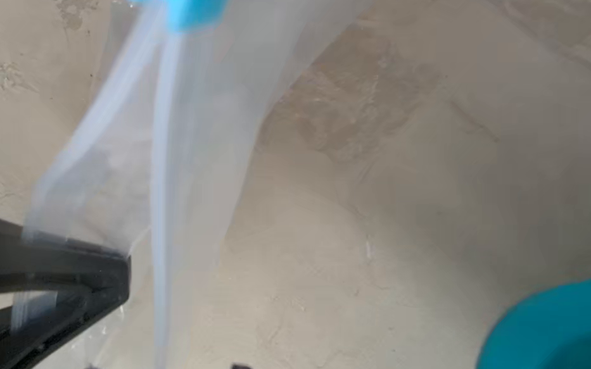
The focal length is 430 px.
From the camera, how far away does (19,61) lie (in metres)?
0.348

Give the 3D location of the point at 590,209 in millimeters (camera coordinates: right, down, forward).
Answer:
(135, 9, 261)

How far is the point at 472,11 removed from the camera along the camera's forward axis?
0.300 m

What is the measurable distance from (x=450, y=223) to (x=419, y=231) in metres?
0.015

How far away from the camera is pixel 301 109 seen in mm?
295

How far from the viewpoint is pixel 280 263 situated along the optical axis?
268mm

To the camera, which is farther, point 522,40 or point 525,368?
point 522,40

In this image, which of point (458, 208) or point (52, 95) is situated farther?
point (52, 95)

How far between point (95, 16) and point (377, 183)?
27.2cm

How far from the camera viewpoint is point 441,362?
24.7 centimetres

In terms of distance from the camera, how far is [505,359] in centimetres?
14.8

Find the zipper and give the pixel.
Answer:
[161,186]

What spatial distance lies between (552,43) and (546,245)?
108mm

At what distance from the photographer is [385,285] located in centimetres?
26.0

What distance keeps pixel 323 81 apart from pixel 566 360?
18.6 centimetres

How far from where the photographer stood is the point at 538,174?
26.9 cm

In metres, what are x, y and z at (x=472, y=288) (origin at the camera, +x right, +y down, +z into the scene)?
(0.082, 0.048, 0.255)

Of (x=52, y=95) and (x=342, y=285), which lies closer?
(x=342, y=285)
